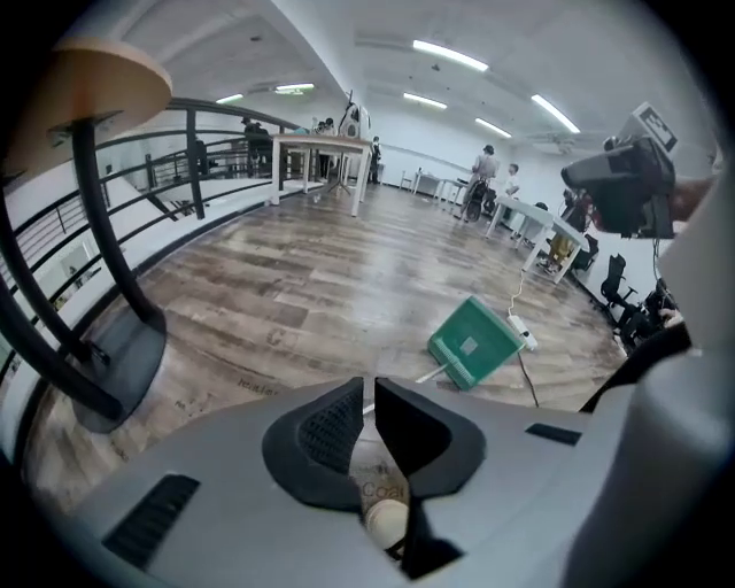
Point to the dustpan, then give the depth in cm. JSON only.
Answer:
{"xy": [470, 342], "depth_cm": 55.8}

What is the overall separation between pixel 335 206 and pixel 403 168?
5374mm

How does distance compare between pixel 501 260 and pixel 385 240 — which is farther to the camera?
pixel 501 260

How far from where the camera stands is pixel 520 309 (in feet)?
3.34

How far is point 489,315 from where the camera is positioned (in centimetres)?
50.1

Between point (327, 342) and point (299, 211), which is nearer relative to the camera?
point (327, 342)

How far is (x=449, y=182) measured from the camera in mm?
4114

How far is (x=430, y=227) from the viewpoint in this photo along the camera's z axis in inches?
82.39

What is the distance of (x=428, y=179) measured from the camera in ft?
19.24

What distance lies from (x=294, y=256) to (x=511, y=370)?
4.024ft

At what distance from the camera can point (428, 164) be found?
540.6 centimetres

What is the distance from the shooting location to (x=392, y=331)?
65.6 centimetres

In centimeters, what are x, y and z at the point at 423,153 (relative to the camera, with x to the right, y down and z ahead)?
(192.6, -511.0, 521.7)

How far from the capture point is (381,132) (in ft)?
16.42

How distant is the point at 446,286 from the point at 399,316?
1.508ft

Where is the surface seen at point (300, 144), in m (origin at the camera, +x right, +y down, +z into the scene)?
(-0.782, -1.659, 1.510)

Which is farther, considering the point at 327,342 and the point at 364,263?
the point at 364,263

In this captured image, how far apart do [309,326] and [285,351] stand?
0.13 meters
